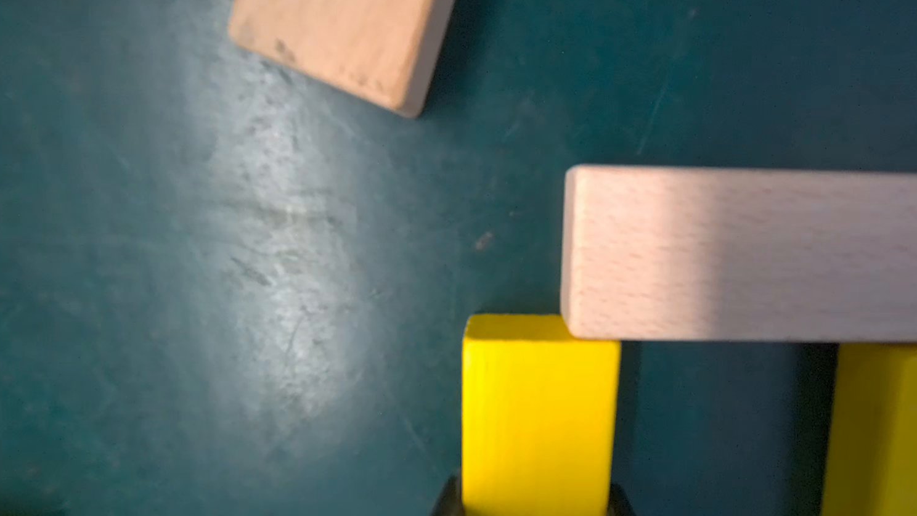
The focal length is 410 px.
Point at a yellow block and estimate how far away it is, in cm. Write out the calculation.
Pixel: (537, 378)
Edge pixels: (462, 490), (608, 492)
Size in pixels = √((608 - 462)² + (492 - 490)²) = 146 px
Physical size ≈ 2.7 cm
Depth = focal length · physical size / size in pixels = 410 · 2.7 / 146 = 7.6 cm
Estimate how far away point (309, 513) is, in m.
0.10
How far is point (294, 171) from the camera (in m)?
0.08
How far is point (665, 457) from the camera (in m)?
0.10
